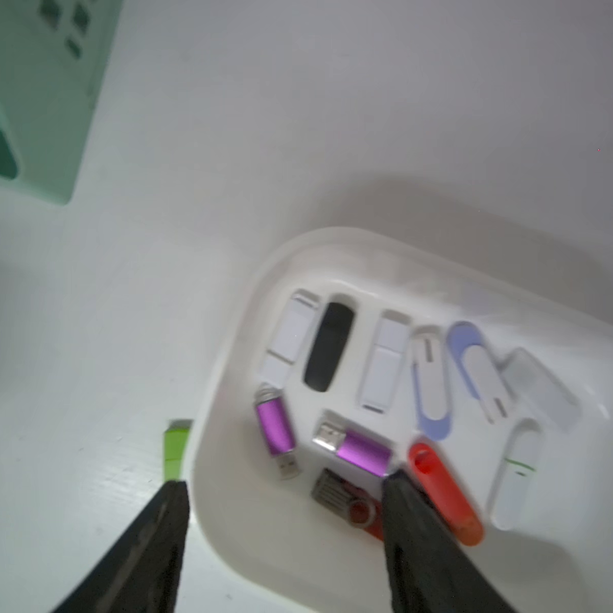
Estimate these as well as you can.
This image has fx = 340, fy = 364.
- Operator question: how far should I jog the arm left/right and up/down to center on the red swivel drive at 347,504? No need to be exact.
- 4 cm right and 11 cm down in the gripper frame.
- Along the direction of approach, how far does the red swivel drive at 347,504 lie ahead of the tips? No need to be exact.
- Approximately 8 cm.
